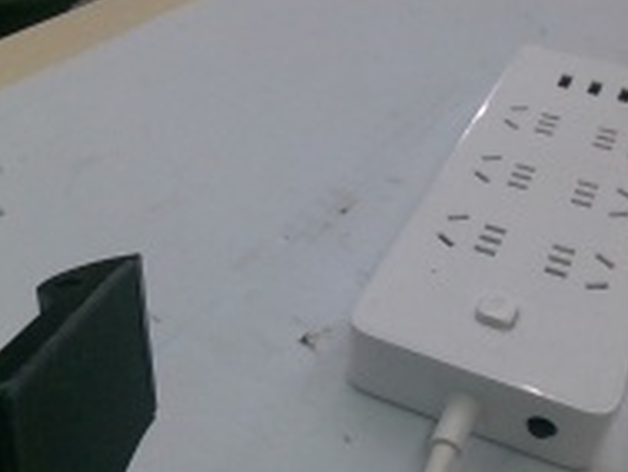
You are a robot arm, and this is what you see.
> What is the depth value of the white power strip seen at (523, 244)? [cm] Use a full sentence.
The estimated depth of the white power strip seen at (523, 244) from the camera is 25.3 cm.
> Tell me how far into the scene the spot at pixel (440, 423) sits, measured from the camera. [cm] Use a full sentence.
Along the camera's viewing axis, the spot at pixel (440, 423) is 21.2 cm out.
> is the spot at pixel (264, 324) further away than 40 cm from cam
nope
